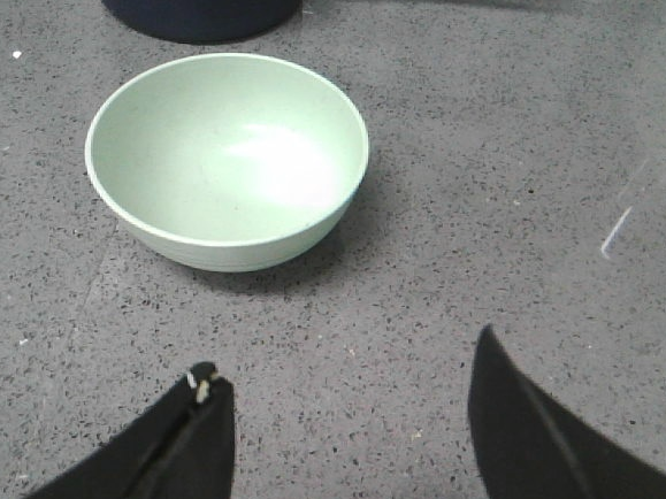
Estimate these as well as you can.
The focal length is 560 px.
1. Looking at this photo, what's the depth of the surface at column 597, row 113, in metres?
Looks like 0.394 metres.
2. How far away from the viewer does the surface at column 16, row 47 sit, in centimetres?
39.0 centimetres.
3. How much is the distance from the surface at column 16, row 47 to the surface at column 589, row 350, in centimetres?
They're about 40.5 centimetres apart.
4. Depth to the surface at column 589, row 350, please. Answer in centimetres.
28.2 centimetres.
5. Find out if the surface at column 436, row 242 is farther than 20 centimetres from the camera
Yes
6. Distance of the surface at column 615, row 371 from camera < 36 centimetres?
Yes
